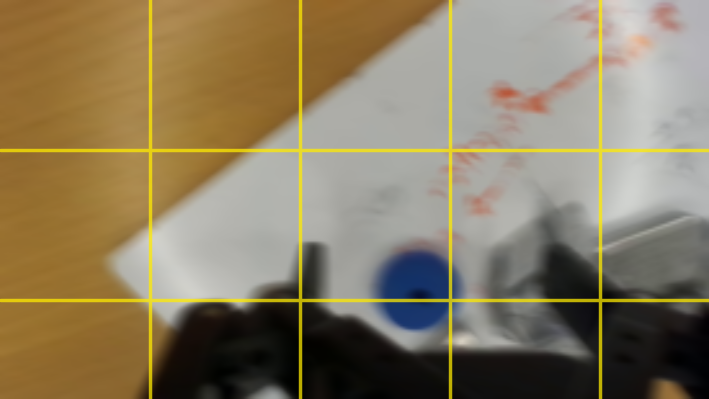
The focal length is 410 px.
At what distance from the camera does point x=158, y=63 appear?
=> It's about 17.3 cm away.
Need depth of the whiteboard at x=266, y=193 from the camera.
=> Somewhere near 18.7 cm.
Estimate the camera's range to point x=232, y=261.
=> About 19.5 cm.
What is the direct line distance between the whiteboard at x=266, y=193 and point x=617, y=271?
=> About 17.2 cm, straight-line.
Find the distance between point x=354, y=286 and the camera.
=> 20.1 cm, roughly.
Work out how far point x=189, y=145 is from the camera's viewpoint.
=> Somewhere near 18.2 cm.
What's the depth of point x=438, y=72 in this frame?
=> I'd say 17.5 cm.
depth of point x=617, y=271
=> It's about 19.6 cm away.
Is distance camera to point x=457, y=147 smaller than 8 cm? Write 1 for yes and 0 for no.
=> 0
